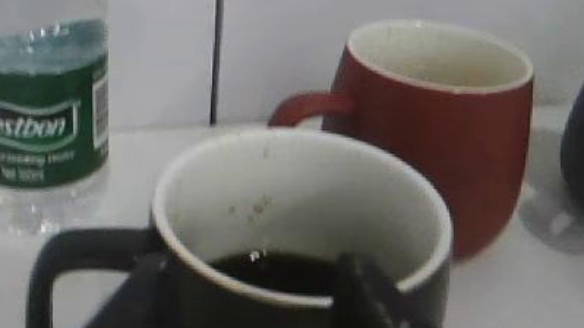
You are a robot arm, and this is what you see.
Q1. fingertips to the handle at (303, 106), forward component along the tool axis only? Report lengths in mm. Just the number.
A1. 176

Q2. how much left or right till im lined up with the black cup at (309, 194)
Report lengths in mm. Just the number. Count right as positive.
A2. 20

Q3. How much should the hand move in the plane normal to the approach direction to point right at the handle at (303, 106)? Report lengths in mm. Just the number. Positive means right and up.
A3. 23, -31

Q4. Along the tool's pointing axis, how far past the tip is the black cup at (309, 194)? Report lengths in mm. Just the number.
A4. 108

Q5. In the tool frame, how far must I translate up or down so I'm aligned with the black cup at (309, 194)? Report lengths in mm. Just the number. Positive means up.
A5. -36

